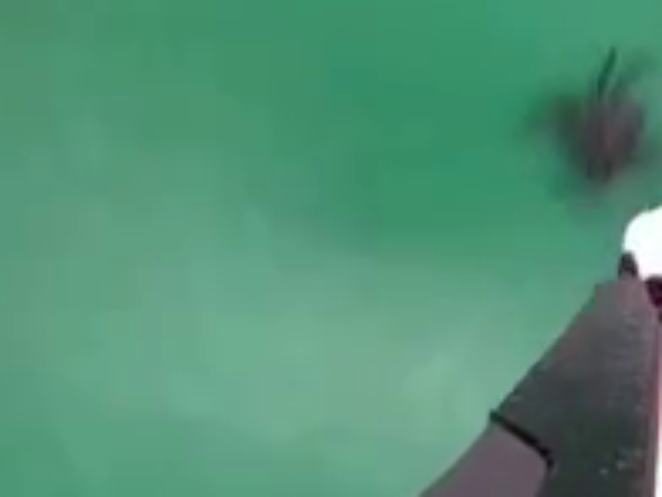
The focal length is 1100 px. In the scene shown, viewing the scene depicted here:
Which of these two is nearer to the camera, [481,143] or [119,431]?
[481,143]

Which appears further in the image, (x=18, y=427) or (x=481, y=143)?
(x=18, y=427)

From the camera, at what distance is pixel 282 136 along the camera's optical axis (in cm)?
23.8

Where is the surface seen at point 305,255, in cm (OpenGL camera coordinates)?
(-0.4, -0.1, -23.9)

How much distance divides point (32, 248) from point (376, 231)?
72 millimetres

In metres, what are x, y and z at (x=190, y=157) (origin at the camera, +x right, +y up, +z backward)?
(-0.028, 0.019, -0.242)

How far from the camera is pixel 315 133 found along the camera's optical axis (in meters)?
0.236

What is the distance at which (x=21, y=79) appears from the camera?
0.811 ft

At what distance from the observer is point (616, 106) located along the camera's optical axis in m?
0.222

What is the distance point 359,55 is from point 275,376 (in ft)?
0.229

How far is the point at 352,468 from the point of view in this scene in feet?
0.796

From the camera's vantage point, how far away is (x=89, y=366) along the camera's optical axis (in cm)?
25.1

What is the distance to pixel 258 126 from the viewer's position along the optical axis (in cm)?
23.8

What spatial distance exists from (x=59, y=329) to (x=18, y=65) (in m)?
0.056

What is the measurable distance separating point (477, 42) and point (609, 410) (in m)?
0.161

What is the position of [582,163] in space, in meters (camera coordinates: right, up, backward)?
(0.052, 0.017, -0.225)

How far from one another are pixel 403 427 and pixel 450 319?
2.5cm

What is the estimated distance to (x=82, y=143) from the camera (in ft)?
0.808

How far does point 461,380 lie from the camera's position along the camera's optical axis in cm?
23.6

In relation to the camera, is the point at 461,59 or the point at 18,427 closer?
the point at 461,59
